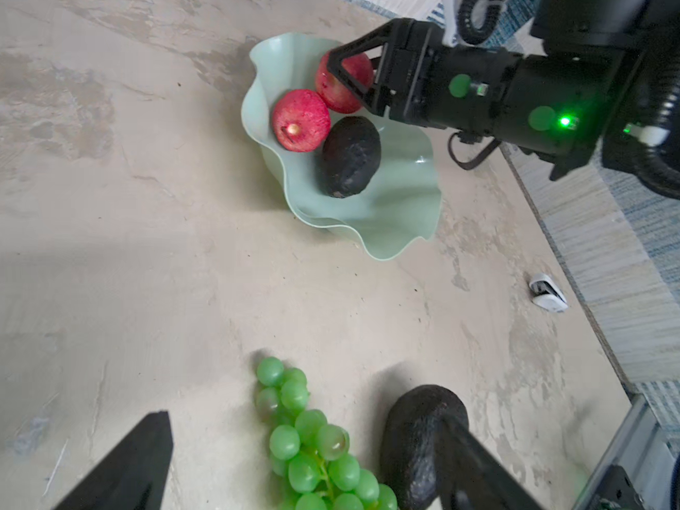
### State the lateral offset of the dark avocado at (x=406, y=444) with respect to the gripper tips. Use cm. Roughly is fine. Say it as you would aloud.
right: eight centimetres

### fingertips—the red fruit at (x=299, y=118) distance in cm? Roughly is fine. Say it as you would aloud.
twenty-eight centimetres

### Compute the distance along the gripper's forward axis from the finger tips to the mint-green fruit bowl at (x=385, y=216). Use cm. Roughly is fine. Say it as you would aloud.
twenty-eight centimetres

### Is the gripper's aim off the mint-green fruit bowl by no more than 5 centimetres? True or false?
false

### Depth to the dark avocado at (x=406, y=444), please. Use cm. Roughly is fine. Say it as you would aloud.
twenty-five centimetres

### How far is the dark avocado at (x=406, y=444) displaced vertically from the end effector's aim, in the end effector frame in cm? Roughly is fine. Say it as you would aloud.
down: sixteen centimetres

